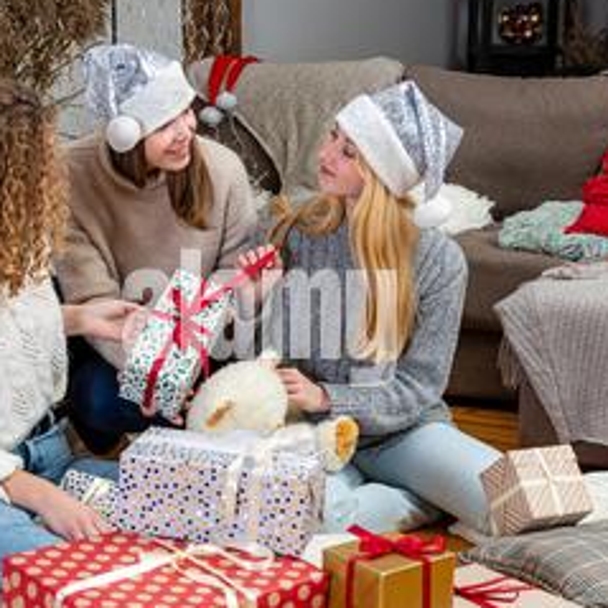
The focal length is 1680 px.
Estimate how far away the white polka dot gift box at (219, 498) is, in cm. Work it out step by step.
Edge pixels: (118, 465), (325, 494)
Real size ≈ 28.5 cm
Size in the image = √((325 − 118)² + (494 − 465)²) = 209 px
Distance = focal length × real size ÷ size in the image = 1680 × 28.5 ÷ 209 = 229.1 cm
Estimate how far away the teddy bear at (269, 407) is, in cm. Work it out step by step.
Edge pixels: (197, 388), (358, 437)
Real size ≈ 27.3 cm
Size in the image = √((358 − 197)² + (437 − 388)²) = 168 px
Distance = focal length × real size ÷ size in the image = 1680 × 27.3 ÷ 168 = 273.0 cm
